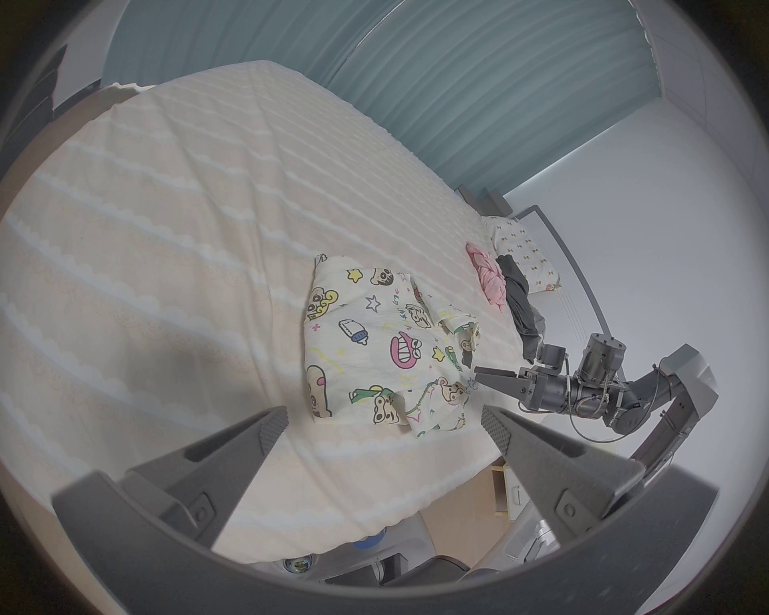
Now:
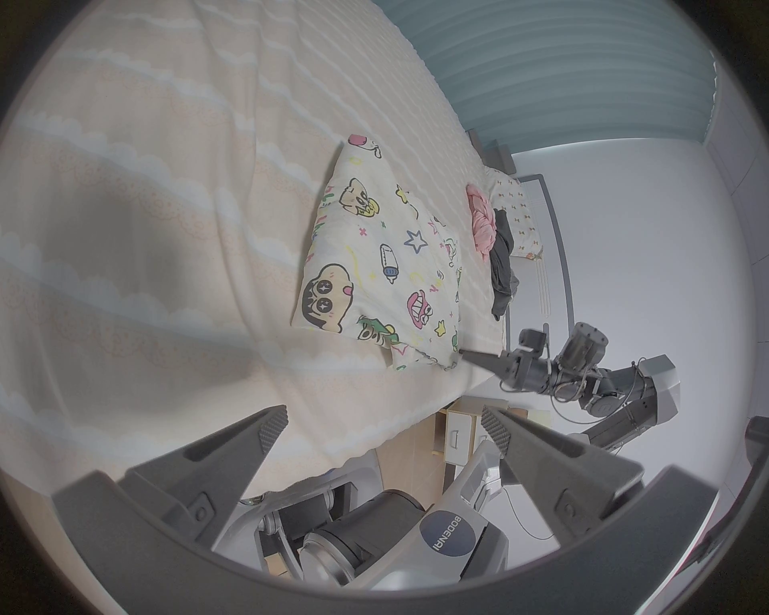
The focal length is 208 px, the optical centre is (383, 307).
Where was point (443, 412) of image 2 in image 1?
[499, 470]
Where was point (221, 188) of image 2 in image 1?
[252, 334]
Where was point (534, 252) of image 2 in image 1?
[552, 282]
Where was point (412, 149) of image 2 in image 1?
[402, 239]
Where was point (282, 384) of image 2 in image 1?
[313, 469]
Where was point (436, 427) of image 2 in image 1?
[495, 485]
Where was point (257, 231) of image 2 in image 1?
[283, 359]
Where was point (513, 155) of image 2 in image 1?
[505, 196]
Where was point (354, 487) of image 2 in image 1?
[403, 558]
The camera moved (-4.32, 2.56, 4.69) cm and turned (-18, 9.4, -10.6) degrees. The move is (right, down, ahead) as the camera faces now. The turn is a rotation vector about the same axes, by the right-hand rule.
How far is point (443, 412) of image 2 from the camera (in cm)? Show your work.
Match in image 1: (499, 470)
Lens distortion: too large to triangulate
Depth by eye ≈ 127.0 cm
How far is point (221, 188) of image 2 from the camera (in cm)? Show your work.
Match in image 1: (252, 334)
Lens distortion: too large to triangulate
Depth by eye ≈ 10.3 cm
